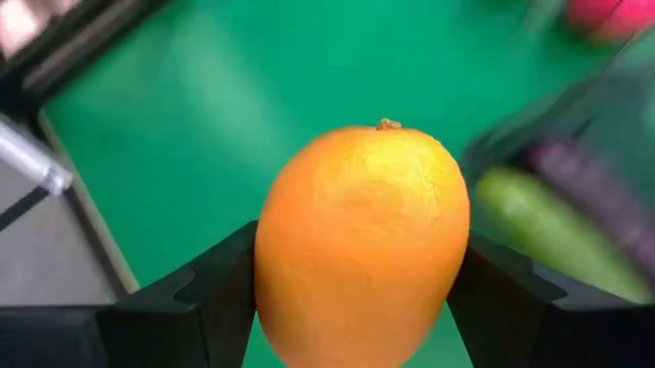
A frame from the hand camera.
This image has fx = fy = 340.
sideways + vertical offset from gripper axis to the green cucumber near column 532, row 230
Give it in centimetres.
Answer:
Right 13.3 centimetres; down 5.7 centimetres
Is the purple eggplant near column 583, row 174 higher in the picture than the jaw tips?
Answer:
Yes
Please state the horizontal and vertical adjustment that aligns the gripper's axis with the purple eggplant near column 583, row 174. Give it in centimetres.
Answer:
Right 17.1 centimetres; down 2.1 centimetres
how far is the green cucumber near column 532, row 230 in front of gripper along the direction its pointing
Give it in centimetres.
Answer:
11.1 centimetres
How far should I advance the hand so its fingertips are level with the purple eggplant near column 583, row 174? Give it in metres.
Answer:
0.127 metres
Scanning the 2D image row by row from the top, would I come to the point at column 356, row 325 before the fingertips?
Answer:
No
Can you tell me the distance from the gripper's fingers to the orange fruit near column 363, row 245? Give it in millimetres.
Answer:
35 millimetres
